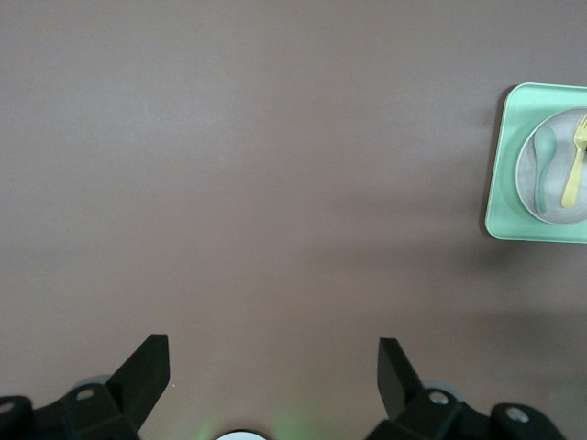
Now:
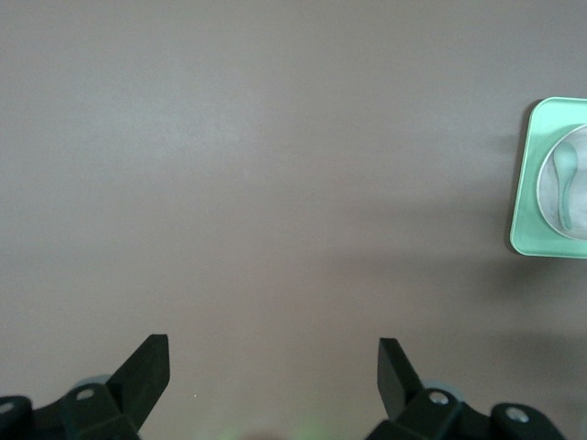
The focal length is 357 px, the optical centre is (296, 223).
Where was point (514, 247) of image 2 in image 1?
[489, 231]
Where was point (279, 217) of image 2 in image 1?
[256, 204]
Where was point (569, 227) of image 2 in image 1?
[543, 211]
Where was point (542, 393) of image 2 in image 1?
[515, 373]
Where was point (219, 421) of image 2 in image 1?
[199, 409]
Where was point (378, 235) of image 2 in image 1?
[356, 220]
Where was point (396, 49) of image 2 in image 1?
[374, 32]
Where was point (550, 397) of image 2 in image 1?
[522, 376]
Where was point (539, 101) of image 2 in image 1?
[514, 86]
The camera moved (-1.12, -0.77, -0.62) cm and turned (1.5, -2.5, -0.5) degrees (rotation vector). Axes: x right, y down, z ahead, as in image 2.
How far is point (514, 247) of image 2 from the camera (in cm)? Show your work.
Same point in image 1: (489, 231)
Lens distortion: small
Corrected for the turn = (489, 231) rotated by (-1.5, 2.5, 0.5) degrees = (510, 242)
Parallax in y = 242 − 247 = -5 px, too small to triangulate
Estimated depth ≈ 61.6 cm
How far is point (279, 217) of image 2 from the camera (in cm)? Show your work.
Same point in image 1: (256, 204)
Lens distortion: small
Corrected for the turn = (256, 204) rotated by (-1.5, 2.5, 0.5) degrees = (272, 213)
Parallax in x = 272 − 279 = -7 px, too small to triangulate
Estimated depth ≈ 61.2 cm
